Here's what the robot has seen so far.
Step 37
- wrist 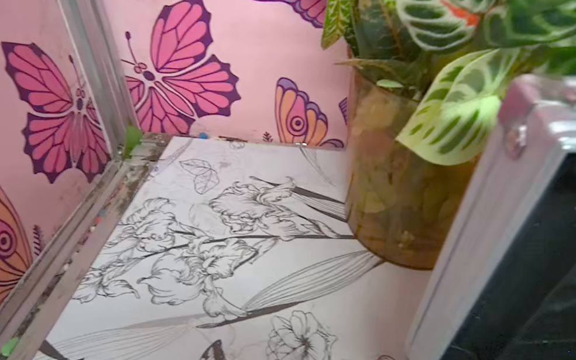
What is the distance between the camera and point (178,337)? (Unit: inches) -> 12.6 in
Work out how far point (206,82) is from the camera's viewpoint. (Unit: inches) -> 20.5 in
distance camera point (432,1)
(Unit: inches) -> 6.7 in
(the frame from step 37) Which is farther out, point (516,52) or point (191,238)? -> point (191,238)
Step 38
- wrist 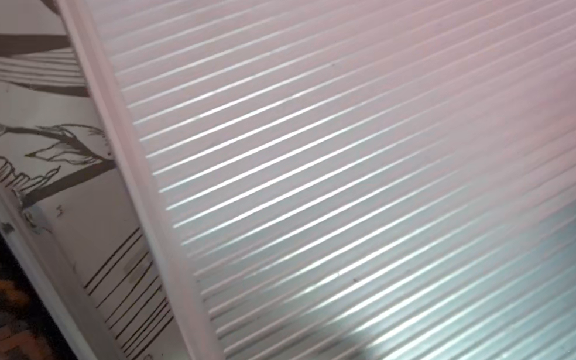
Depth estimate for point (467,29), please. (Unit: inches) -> 5.1 in
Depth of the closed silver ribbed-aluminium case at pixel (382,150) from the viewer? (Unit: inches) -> 4.6 in
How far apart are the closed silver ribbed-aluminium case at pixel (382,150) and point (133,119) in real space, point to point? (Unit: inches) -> 2.8 in
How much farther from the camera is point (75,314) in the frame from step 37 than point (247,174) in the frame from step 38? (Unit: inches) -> 8.9 in
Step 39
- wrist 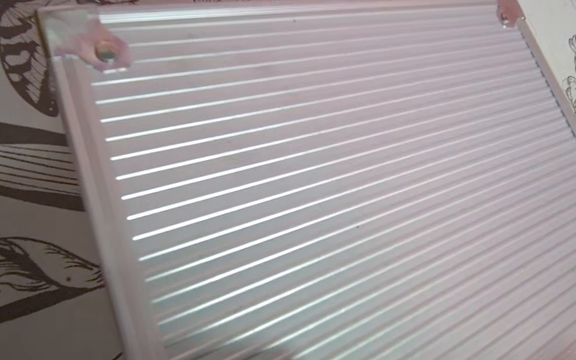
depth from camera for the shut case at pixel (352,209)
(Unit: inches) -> 4.6 in
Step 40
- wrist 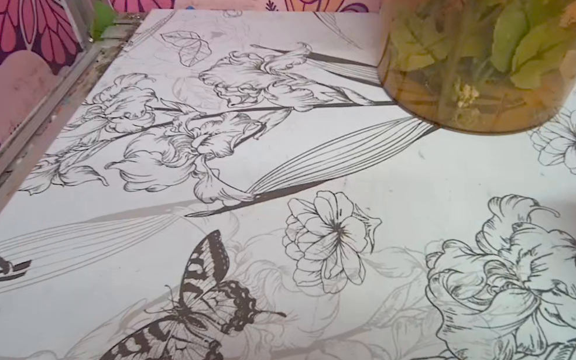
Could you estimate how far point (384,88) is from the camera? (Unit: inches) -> 11.8 in
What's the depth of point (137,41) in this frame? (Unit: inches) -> 15.1 in
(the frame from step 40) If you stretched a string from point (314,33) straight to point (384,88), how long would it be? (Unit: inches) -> 4.1 in
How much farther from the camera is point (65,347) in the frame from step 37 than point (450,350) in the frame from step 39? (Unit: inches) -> 8.1 in
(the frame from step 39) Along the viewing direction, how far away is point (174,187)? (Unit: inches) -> 4.0 in
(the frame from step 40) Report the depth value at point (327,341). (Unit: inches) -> 7.1 in
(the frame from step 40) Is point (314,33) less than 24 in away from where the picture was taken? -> yes
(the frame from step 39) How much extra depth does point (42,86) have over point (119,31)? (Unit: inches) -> 2.1 in
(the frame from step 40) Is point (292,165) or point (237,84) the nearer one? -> point (292,165)
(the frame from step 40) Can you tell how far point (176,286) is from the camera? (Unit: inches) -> 8.2 in
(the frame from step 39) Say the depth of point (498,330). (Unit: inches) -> 4.8 in
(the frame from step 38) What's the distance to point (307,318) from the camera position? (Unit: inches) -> 4.2 in
